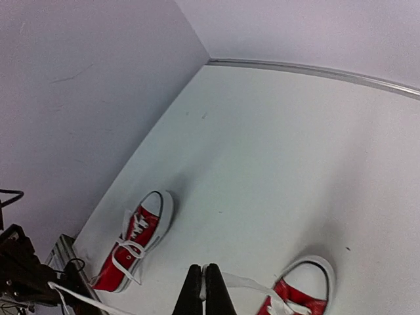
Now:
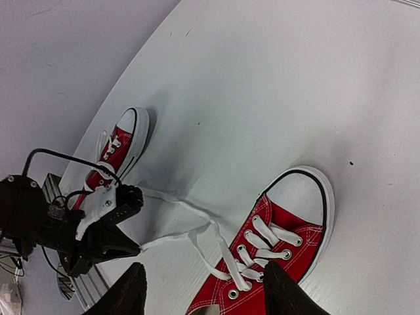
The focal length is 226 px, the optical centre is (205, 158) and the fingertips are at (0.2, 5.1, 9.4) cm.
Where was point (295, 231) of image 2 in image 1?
[306, 305]
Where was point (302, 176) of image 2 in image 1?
[311, 265]
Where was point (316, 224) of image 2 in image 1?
[321, 299]
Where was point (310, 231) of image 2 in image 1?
[316, 305]
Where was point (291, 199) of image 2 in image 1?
[303, 282]
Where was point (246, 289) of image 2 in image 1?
out of view
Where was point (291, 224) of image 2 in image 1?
[303, 300]
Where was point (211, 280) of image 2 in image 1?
out of view
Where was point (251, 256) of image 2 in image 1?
out of view
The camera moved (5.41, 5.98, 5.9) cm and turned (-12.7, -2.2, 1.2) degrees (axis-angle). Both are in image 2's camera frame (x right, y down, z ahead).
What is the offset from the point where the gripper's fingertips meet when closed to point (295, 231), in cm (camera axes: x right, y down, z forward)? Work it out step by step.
In image 1: (306, 305)
Lens distortion: too large to triangulate
Depth by eye: about 19.1 cm
Right of the camera: about 8.4 cm
Down from the camera: about 6.9 cm
From the fingertips = (right, down, depth) - fingertips = (8.4, 6.9, 19.1) - (0.2, 5.1, 9.4) = (8.2, 1.8, 9.7) cm
Between the fingers? no
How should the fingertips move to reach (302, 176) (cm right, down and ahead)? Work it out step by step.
In image 1: (311, 265)
Lens distortion: too large to triangulate
Depth by eye: about 20.2 cm
Right of the camera: about 9.2 cm
Down from the camera: about 1.7 cm
From the fingertips = (right, down, depth) - fingertips = (9.2, 1.7, 20.2) - (0.2, 5.1, 9.4) = (9.0, -3.4, 10.8) cm
Between the fingers? no
